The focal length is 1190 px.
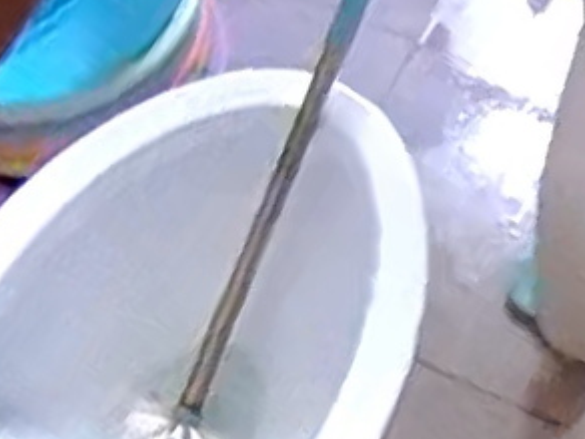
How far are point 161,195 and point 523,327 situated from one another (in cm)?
47.5

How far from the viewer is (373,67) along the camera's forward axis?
0.998 m

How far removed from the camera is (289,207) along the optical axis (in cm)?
100.5

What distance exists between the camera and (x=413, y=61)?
1009mm

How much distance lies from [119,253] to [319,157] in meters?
0.185

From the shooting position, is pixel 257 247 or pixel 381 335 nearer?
pixel 381 335

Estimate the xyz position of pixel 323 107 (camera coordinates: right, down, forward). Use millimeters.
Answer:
(26, -94, 1003)

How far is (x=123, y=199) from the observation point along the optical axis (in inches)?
39.52

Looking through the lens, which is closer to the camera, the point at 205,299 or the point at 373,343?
the point at 373,343

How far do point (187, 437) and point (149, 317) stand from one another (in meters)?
0.106

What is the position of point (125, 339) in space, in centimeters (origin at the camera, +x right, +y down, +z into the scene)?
(-13.9, 10.0, 100.7)

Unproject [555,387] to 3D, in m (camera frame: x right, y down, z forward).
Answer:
(0.283, 0.181, 1.268)

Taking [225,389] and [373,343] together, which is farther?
[225,389]

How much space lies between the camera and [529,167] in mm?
1385

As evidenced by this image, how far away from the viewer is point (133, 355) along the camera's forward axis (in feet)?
3.315

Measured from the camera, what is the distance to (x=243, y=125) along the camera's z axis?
3.402ft

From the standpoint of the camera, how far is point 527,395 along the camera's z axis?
126.1cm

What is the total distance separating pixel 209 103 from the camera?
3.360 feet

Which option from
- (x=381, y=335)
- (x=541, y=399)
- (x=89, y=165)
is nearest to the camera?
(x=381, y=335)

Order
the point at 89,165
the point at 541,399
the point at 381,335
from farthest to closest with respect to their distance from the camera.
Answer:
1. the point at 541,399
2. the point at 89,165
3. the point at 381,335

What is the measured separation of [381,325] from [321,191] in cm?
15.9

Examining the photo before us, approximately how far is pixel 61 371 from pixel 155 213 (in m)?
0.152

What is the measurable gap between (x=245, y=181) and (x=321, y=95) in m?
0.108
